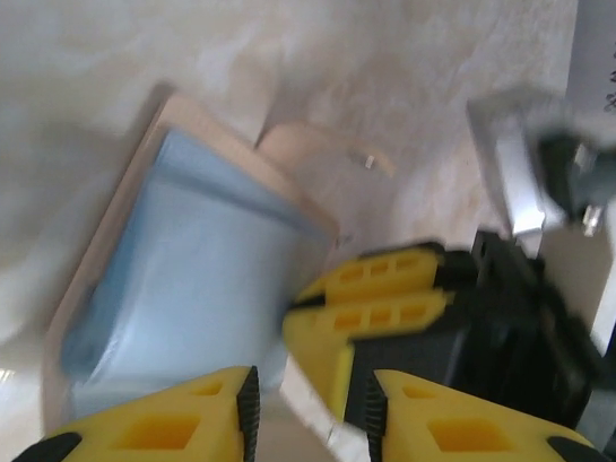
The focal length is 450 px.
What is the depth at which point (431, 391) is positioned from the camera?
0.078 metres

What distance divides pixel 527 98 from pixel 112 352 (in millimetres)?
142

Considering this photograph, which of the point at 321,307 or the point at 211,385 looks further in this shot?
the point at 321,307

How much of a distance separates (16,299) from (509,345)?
0.456 feet

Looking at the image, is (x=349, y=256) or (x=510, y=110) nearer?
(x=510, y=110)

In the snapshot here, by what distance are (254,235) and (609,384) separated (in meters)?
0.118

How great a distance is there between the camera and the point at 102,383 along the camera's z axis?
122mm

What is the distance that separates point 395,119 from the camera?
0.230 metres

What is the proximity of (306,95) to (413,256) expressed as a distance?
78mm

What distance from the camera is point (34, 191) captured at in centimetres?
10.8

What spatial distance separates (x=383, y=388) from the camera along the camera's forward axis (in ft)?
0.262

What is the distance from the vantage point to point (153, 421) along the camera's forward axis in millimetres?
70

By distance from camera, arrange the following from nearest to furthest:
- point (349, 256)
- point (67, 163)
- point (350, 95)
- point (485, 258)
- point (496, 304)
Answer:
point (67, 163), point (496, 304), point (485, 258), point (350, 95), point (349, 256)

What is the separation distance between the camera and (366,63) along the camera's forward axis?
20.1cm

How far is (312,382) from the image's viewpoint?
0.164m

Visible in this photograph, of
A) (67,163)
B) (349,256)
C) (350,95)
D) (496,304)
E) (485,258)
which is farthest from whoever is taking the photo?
(349,256)

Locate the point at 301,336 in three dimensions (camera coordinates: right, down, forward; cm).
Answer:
(-0.2, 3.9, 16.5)

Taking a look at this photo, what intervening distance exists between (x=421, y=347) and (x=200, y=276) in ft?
0.242

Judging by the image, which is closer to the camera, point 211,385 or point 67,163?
point 211,385

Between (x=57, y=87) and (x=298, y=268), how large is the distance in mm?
112

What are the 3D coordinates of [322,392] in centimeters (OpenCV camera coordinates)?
(0.5, 5.8, 15.9)

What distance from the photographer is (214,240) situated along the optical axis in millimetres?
151

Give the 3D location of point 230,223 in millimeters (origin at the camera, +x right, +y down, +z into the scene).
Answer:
(-27, -3, 155)
